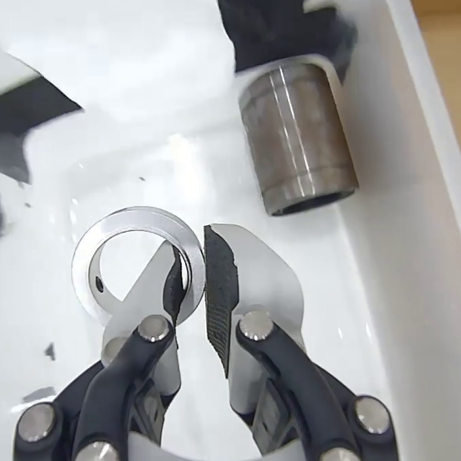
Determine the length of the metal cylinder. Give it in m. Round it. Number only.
0.08

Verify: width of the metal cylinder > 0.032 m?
yes

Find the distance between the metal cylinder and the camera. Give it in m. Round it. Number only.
0.16

